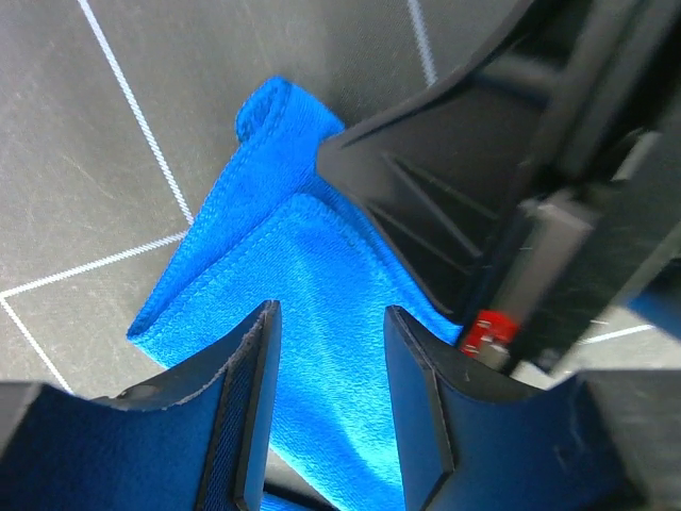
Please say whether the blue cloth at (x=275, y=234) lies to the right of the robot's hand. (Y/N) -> N
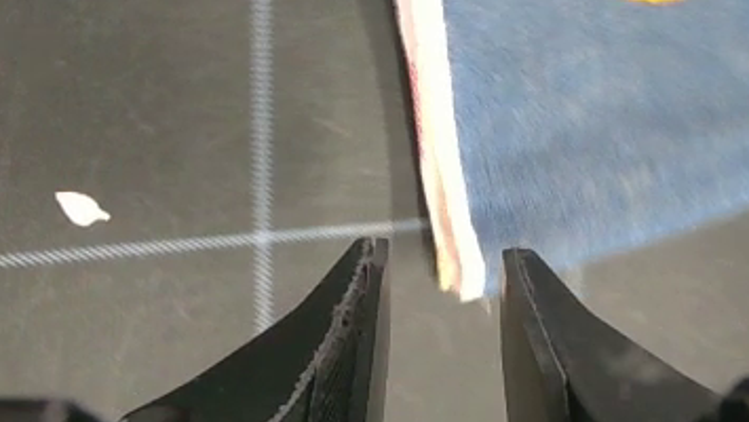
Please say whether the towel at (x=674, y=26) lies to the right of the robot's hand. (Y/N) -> Y
